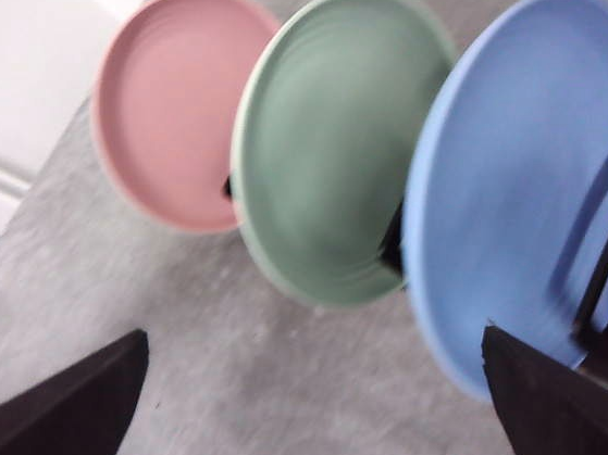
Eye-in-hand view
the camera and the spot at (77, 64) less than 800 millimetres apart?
No

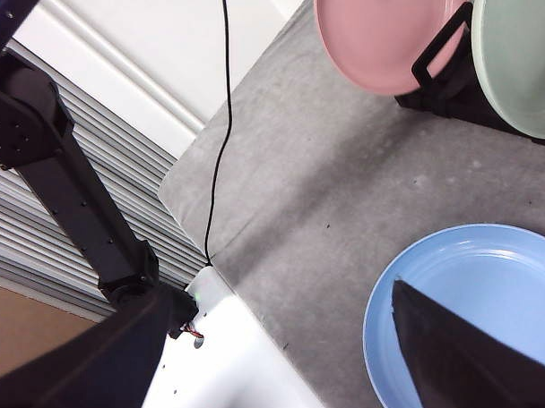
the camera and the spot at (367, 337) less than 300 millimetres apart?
No

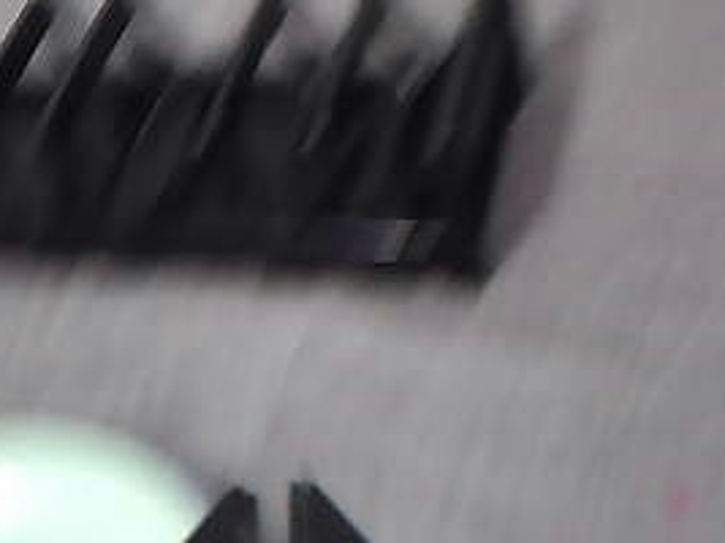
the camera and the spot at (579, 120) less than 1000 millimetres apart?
Yes

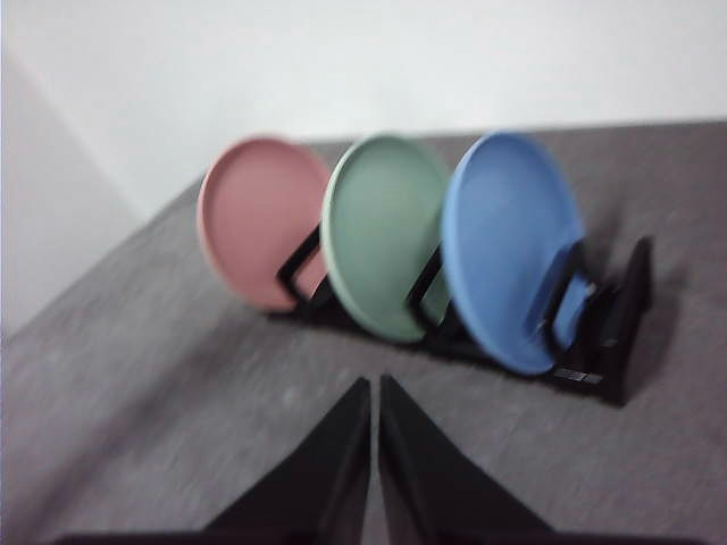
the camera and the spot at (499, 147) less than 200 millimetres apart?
No

